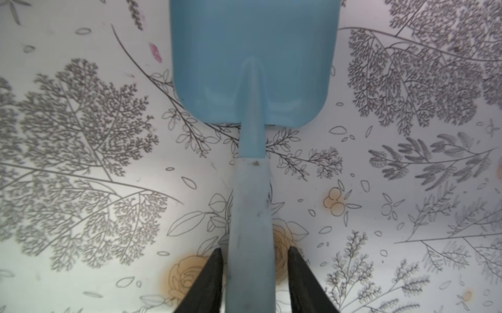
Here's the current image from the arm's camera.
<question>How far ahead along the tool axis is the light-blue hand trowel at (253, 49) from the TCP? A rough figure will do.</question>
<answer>4 centimetres</answer>
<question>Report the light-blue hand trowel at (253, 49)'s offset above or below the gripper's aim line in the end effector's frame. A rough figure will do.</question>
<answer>9 centimetres up</answer>
